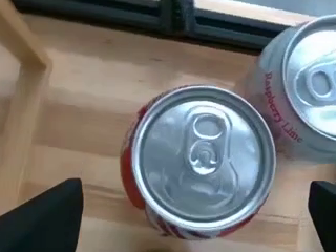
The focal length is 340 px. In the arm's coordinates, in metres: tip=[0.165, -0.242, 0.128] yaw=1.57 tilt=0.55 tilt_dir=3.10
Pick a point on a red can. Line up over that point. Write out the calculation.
Red can: pixel (197, 160)
Going straight down, the gripper lands at: (199, 193)
Error right in the picture: about -0.001 m
Error up in the picture: about 0.013 m
Picture right, in the arm's axes = (cos(yaw), sin(yaw)) = (cos(1.57), sin(1.57)) = (0.001, 1.000)
Picture up, in the arm's axes = (-sin(yaw), cos(yaw)) = (-1.000, 0.001)
Move = error right * picture right + error up * picture up = -0.001 * (0.001, 1.000) + 0.013 * (-1.000, 0.001) = (-0.013, -0.001) m
Goal = tip + move = (0.165, -0.242) + (-0.013, -0.001) = (0.152, -0.243) m
Length of the move = sqrt((-0.013)^2 + (-0.001)^2) = 0.013 m
Lined up to begin with (within 0.02 m)? 0.013 < 0.02, so yes
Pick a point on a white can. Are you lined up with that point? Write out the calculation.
White can: pixel (334, 82)
Going straight down, the gripper lands at: (199, 193)
Error right in the picture: about 0.056 m
Error up in the picture: about 0.045 m
Picture right, in the arm's axes = (cos(yaw), sin(yaw)) = (cos(1.57), sin(1.57)) = (0.001, 1.000)
Picture up, in the arm's axes = (-sin(yaw), cos(yaw)) = (-1.000, 0.001)
Move = error right * picture right + error up * picture up = 0.056 * (0.001, 1.000) + 0.045 * (-1.000, 0.001) = (-0.045, 0.056) m
Goal = tip + move = (0.165, -0.242) + (-0.045, 0.056) = (0.120, -0.186) m
Length of the move = sqrt((-0.045)^2 + 0.056^2) = 0.072 m
Lined up (within 0.02 m)? 0.072 >= 0.02, so no
